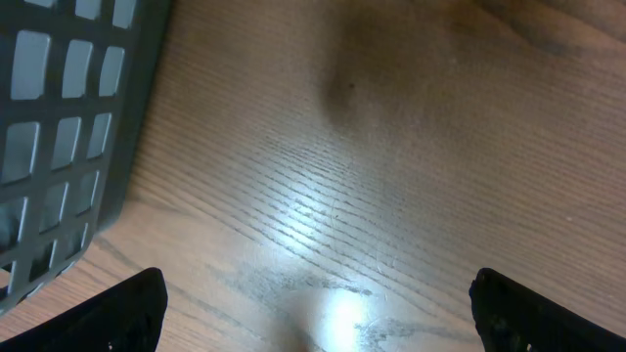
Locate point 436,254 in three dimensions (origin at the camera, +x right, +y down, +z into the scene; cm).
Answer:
(8.1, 5.2, 21.1)

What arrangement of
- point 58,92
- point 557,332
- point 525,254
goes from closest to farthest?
point 557,332 < point 58,92 < point 525,254

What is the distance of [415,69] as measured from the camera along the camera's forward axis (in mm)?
188

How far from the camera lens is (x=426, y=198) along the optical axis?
0.204m

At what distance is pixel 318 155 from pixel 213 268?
0.397ft

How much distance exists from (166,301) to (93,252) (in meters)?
0.210

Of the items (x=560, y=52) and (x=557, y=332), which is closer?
(x=557, y=332)

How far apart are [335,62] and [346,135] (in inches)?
1.79

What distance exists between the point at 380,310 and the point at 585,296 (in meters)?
0.129

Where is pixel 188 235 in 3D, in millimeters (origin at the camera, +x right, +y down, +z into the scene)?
(-97, 44, 241)

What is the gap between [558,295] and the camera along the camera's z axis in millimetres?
203

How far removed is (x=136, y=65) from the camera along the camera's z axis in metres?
0.186

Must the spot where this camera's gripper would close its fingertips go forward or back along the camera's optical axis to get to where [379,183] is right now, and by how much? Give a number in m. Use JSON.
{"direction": "forward", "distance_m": 0.112}

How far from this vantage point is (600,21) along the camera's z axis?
0.550 feet

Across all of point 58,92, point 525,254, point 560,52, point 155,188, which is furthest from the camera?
point 155,188

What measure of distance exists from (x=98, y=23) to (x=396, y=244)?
0.671 ft

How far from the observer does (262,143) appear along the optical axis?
8.44 inches

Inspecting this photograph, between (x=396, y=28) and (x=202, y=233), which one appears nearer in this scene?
(x=396, y=28)

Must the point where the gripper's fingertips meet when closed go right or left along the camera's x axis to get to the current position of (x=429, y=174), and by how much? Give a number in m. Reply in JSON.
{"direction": "right", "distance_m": 0.073}

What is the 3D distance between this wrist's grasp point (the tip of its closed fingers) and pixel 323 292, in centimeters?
14.6

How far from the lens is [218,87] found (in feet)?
0.691

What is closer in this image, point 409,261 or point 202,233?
point 409,261

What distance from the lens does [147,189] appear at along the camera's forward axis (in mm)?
238

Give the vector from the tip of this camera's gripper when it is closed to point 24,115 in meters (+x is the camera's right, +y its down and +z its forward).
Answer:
(-0.111, -0.057, 0.026)

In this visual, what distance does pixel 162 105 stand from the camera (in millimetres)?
220

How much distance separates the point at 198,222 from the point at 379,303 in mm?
145

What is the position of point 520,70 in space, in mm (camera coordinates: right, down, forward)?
(117, -60, 179)
